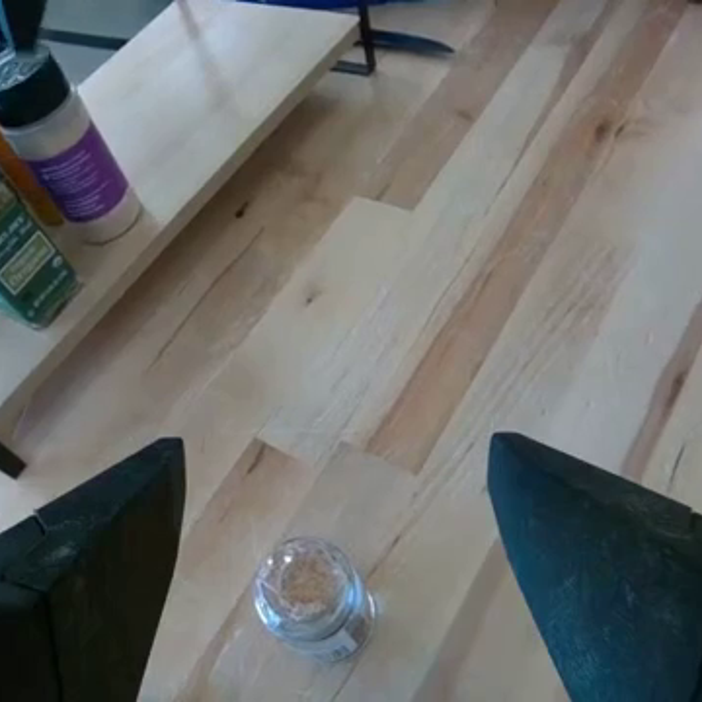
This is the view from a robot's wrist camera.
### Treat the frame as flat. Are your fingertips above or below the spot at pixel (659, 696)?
above

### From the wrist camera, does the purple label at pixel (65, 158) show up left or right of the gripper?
left

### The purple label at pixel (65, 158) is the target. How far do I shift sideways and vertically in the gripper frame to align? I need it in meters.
left by 0.126, up by 0.039

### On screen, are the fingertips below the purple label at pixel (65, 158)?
yes

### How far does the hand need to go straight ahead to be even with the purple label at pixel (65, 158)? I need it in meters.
0.270

